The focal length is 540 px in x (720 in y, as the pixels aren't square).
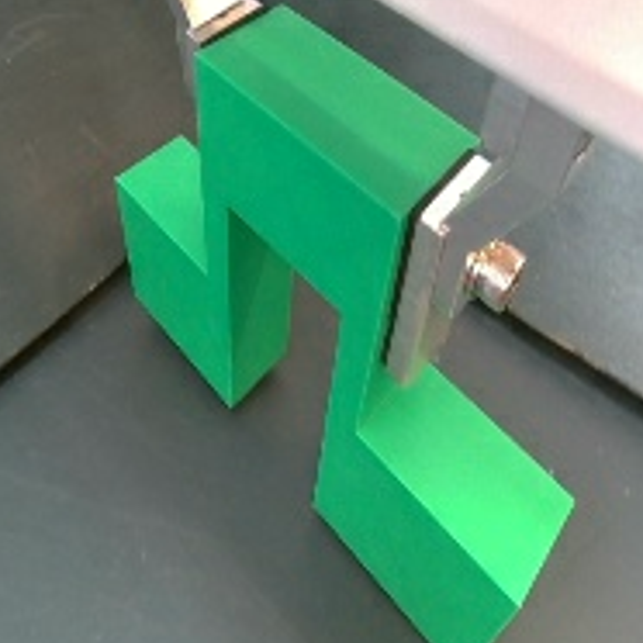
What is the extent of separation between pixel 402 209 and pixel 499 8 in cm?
4.4

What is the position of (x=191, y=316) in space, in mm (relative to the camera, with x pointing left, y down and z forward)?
(48, -1, 198)

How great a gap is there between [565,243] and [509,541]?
11.9 cm

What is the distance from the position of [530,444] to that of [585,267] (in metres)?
0.059

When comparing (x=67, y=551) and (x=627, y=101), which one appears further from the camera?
(x=67, y=551)

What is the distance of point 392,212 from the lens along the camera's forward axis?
113 mm

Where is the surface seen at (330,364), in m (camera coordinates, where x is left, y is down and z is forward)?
(-0.003, 0.013, 0.223)

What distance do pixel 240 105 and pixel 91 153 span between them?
0.126 meters

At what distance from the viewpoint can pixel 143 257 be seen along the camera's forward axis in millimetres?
209

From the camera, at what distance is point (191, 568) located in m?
0.172

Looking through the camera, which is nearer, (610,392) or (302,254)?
(302,254)

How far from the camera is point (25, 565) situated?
0.168 meters

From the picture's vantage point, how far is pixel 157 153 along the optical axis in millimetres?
209

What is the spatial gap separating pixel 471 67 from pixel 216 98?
148 millimetres

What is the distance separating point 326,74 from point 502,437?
0.295 feet

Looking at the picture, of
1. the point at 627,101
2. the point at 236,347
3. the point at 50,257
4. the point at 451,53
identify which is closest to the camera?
the point at 627,101

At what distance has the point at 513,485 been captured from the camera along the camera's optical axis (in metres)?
0.151

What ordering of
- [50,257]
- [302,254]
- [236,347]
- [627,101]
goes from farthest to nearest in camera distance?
[50,257] → [236,347] → [302,254] → [627,101]

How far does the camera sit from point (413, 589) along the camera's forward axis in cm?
16.4

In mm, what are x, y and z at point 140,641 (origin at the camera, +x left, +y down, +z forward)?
(56, 74, 158)

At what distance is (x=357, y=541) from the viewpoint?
172mm

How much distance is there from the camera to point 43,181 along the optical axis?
21.6cm

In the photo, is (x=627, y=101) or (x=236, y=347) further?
(x=236, y=347)
